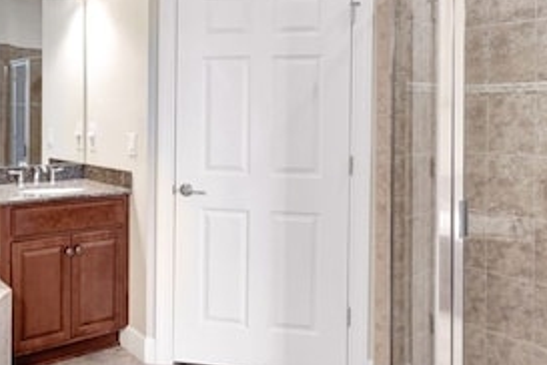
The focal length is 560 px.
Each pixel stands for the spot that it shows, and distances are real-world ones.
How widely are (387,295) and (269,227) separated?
2.03 ft

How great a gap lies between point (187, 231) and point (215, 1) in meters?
1.18

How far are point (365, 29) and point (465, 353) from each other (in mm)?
1423

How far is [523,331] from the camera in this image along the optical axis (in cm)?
286

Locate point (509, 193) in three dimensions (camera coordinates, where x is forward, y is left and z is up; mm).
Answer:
(2761, -972, -26)

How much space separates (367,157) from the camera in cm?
283

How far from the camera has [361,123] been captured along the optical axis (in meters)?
2.81

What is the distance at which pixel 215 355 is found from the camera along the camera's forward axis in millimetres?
2972

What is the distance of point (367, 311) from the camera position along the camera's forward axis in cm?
290

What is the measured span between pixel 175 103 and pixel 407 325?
149cm

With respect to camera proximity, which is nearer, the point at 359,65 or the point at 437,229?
the point at 437,229

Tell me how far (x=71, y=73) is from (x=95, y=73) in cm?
18

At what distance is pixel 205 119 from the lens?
2.84 meters

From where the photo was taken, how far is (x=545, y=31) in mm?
2651

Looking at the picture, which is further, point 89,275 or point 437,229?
point 89,275

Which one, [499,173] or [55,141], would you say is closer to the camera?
[499,173]

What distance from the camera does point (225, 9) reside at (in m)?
2.76

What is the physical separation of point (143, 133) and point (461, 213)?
1490mm

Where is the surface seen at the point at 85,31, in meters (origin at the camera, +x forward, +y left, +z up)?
(3.20, 1.15, 0.93)

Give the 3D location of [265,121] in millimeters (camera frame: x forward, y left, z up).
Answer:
(2822, 58, 309)

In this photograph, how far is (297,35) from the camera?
2.76m
